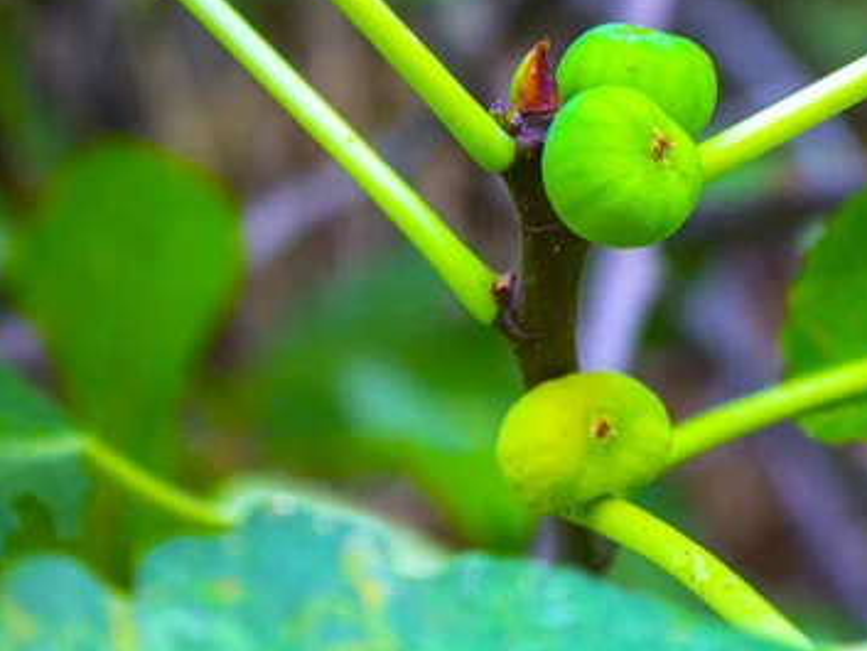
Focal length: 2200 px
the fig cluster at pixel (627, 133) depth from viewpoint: 216 mm
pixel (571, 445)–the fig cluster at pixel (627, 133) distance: 39 mm
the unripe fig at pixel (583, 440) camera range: 236 mm
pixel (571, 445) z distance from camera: 235 mm
